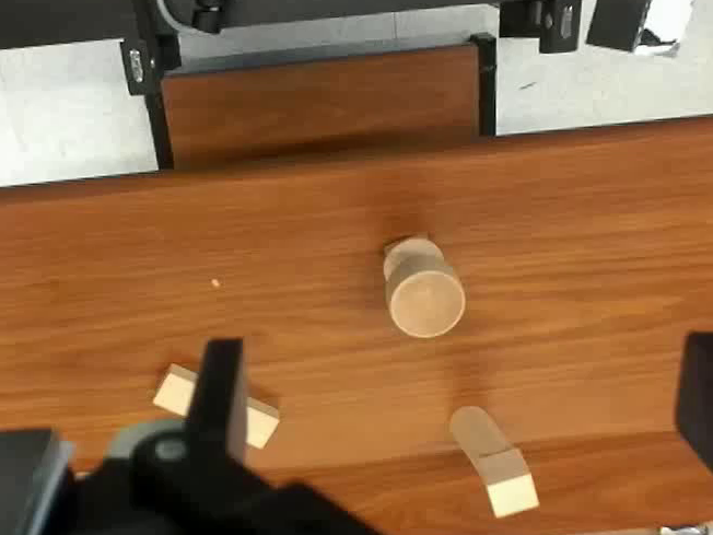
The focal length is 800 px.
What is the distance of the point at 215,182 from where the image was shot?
0.526m

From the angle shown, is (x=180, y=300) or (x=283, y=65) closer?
(x=180, y=300)

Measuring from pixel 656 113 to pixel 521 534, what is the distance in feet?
2.653

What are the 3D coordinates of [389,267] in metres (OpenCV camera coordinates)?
(0.022, 0.000, 0.529)

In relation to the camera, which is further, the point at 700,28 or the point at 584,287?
the point at 700,28

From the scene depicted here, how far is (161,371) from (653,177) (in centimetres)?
37.3

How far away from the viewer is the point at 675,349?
2.022ft

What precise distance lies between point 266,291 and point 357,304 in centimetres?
6.6

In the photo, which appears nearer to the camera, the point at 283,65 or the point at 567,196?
the point at 567,196

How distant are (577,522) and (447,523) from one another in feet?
0.364

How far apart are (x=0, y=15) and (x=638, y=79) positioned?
991 millimetres

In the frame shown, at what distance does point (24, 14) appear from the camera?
495 millimetres

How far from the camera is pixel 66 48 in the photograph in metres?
1.197

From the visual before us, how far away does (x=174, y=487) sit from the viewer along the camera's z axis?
0.104 metres

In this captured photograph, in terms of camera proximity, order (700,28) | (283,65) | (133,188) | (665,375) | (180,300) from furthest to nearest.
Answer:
1. (700,28)
2. (283,65)
3. (665,375)
4. (180,300)
5. (133,188)

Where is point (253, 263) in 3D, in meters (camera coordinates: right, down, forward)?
(-0.072, -0.003, 0.556)

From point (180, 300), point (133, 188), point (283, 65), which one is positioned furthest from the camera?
point (283, 65)

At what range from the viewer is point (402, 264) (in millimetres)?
509

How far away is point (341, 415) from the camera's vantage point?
0.618m

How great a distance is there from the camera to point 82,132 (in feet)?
4.117

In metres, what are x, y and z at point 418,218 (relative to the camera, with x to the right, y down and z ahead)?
(0.042, -0.034, 0.550)

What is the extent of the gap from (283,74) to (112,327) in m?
0.595

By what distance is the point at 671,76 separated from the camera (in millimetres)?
1235
